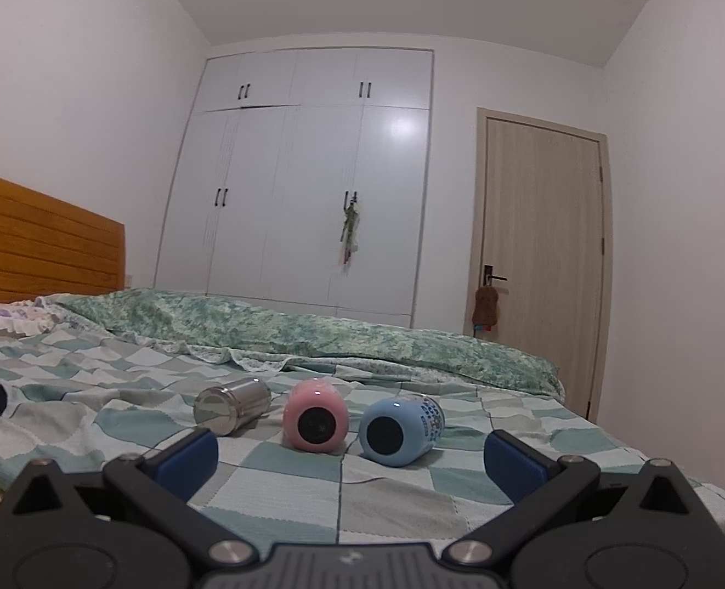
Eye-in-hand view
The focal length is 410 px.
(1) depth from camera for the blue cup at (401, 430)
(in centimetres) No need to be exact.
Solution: 44 centimetres
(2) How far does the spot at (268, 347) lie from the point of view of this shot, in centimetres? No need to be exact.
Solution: 120 centimetres
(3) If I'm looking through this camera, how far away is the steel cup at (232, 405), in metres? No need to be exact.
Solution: 0.49 metres
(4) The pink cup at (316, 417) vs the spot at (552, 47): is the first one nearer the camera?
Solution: yes
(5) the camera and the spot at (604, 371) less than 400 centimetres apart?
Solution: yes
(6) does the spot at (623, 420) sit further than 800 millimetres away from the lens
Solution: yes
